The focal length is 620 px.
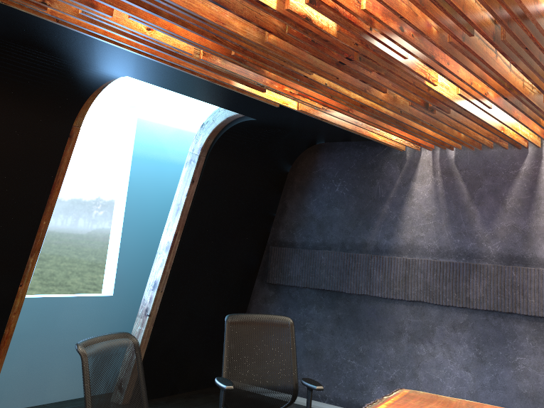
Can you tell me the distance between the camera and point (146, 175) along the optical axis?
7.82 meters

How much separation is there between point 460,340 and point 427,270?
75 centimetres

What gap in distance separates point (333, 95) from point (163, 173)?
3.84 metres

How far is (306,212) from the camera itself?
7926mm

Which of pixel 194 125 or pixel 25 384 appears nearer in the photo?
pixel 25 384

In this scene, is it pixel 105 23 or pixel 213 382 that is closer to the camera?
pixel 105 23

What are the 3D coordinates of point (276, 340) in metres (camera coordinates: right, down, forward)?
(0.04, 1.03, 5.07)

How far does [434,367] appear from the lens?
6.80 metres

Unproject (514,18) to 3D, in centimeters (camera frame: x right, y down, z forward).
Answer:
(117, -89, 288)

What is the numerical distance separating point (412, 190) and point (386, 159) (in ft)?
1.60

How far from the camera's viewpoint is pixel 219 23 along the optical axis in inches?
131

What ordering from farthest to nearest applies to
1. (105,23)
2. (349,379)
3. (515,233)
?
1. (349,379)
2. (515,233)
3. (105,23)

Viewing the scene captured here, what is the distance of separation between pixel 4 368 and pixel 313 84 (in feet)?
14.1

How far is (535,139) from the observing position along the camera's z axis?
19.7 ft

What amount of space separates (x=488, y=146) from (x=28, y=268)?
4.54 metres

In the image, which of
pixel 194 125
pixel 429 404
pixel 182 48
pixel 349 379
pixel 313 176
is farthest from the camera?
pixel 194 125

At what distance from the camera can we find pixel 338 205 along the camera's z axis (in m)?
7.66

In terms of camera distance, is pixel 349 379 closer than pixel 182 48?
No

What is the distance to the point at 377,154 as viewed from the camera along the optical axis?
7.39 metres

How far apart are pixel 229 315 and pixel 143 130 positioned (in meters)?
3.45

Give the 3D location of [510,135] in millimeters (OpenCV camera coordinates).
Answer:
(2241, -636, 5787)

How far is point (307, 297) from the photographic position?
307 inches

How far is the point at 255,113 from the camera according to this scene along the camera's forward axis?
623cm
